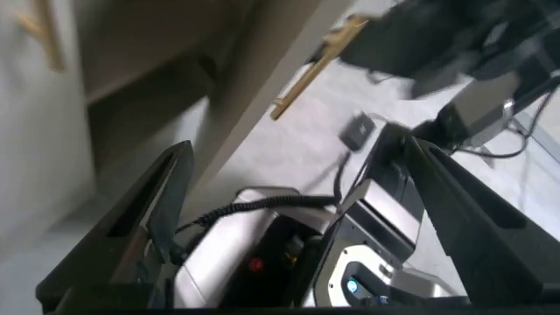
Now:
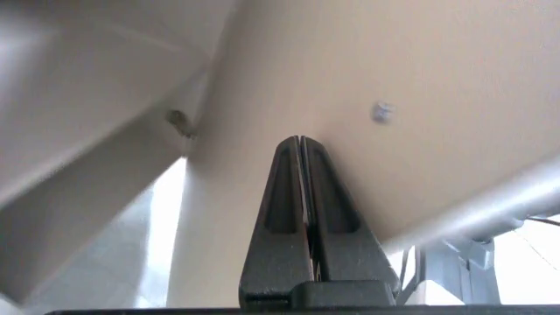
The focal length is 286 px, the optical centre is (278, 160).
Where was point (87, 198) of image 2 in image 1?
[141, 115]
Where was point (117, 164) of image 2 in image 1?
[163, 93]
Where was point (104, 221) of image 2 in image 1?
[153, 134]
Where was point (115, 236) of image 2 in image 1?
[155, 152]
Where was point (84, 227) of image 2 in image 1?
[139, 136]
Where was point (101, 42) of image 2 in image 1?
out of view
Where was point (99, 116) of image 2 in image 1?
[170, 46]
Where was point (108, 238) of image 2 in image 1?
[151, 153]
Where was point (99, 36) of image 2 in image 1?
out of view
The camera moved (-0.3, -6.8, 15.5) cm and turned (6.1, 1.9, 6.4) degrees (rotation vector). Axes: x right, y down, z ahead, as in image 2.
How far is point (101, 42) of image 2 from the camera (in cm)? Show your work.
Match in image 1: out of view, so can't triangulate
Estimated depth ≈ 38.9 cm
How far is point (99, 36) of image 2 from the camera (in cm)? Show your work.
Match in image 1: out of view, so can't triangulate
Estimated depth ≈ 39.3 cm
